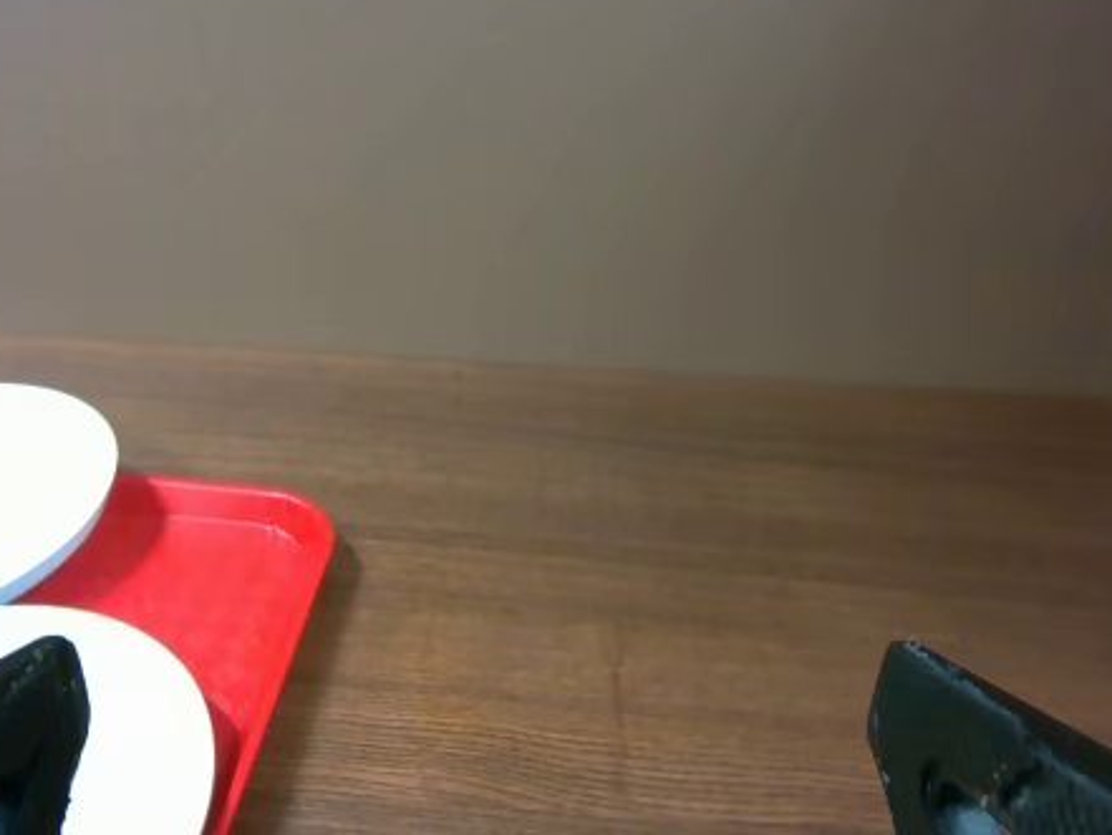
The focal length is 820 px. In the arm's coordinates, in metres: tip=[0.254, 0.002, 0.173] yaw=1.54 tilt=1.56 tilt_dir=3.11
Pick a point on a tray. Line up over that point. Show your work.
Tray: at (223, 586)
Spot straight below the gripper: below the image
Gap right in the image ≈ -0.110 m
Gap up in the image ≈ 0.227 m
Image right, in the arm's axes = (cos(yaw), sin(yaw)) = (cos(1.54), sin(1.54)) = (0.031, 1.000)
Image up, in the arm's axes = (-sin(yaw), cos(yaw)) = (-1.000, 0.031)
Move = gap right × image right + gap up × image up = -0.110 × (0.031, 1.000) + 0.227 × (-1.000, 0.031) = (-0.230, -0.103) m
Goal = tip + move = (0.254, 0.002) + (-0.230, -0.103) = (0.024, -0.101) m
Length of the move = √((-0.230)² + (-0.103)²) = 0.252 m
Lined up to begin with (within 0.02 m)? 0.252 ≥ 0.02, so no
